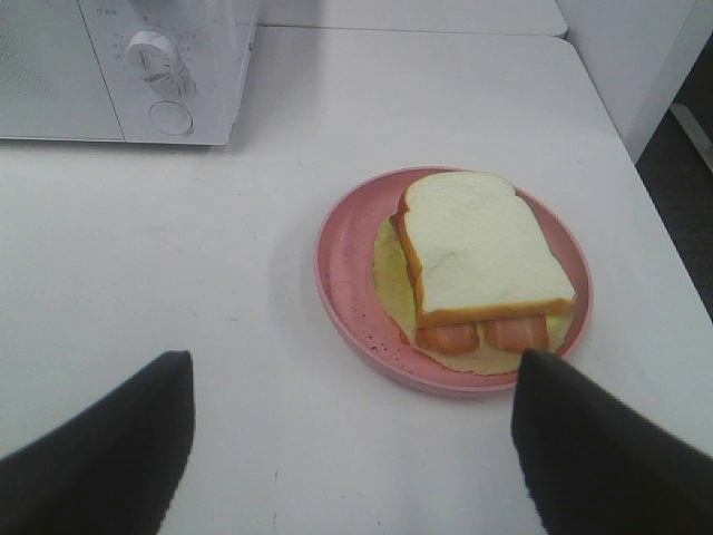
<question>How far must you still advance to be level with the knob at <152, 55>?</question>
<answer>Something like 0.351 meters.</answer>
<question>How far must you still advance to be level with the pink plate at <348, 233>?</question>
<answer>Something like 0.328 meters.</answer>
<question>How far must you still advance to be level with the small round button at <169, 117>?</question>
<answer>Something like 0.398 meters.</answer>
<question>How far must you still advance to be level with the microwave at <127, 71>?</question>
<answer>Something like 0.377 meters.</answer>
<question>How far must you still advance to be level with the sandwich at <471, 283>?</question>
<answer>Something like 0.242 meters.</answer>
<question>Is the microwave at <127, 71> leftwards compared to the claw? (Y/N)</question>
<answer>Y.</answer>
